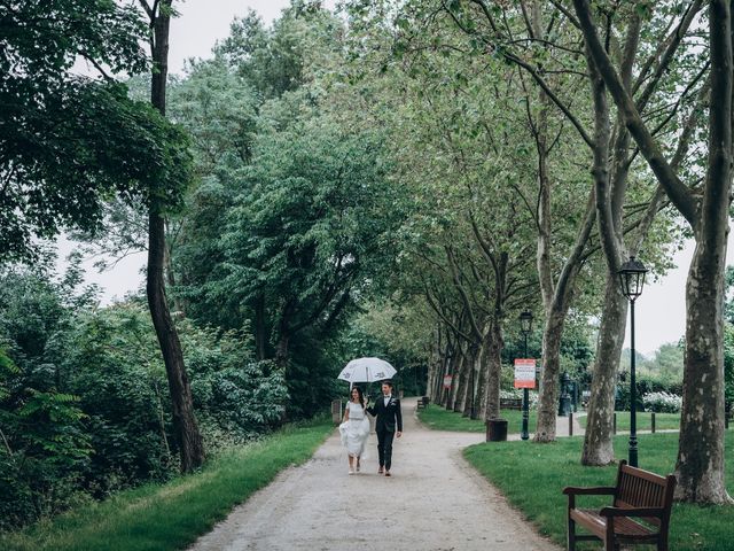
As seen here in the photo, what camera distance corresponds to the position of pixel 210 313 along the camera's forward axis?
110 feet

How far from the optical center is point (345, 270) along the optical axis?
30688mm

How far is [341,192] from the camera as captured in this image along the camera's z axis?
28.7 metres

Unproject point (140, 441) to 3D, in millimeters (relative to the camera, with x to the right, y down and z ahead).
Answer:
(-5716, 4182, 19594)

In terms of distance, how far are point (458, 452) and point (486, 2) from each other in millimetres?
11601

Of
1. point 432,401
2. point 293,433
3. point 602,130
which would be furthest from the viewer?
point 432,401

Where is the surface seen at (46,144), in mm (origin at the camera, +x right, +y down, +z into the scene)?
(-4564, -1870, 11055)

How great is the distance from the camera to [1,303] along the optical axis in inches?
832

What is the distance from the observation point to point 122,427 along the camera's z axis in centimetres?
2011

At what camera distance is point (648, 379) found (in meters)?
60.2

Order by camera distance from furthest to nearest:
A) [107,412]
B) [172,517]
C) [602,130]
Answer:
1. [107,412]
2. [602,130]
3. [172,517]

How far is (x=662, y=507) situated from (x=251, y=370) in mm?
21594

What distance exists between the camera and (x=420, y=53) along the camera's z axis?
13188 mm

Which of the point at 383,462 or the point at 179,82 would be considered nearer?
the point at 383,462

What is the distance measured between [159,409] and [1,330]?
482cm

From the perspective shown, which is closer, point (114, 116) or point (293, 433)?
point (114, 116)

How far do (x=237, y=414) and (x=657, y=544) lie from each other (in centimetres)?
2009

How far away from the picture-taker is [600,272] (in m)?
30.1

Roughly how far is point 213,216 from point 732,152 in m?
26.0

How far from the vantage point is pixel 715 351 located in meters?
10.3

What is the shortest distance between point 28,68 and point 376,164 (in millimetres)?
18151

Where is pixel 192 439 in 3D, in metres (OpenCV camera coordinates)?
(-3.78, 3.53, 16.78)

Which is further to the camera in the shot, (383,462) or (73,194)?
(383,462)
